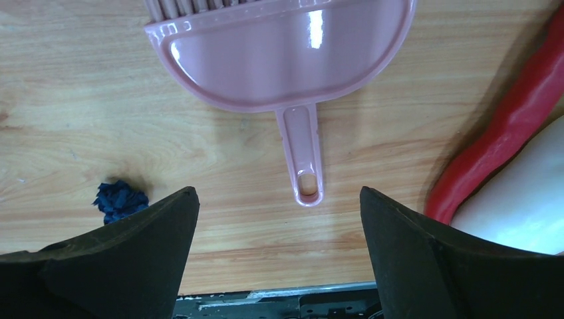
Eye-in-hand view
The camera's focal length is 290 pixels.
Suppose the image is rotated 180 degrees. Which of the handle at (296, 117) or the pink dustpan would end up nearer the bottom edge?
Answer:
The pink dustpan.
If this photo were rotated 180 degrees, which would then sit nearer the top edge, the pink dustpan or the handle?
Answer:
The handle.
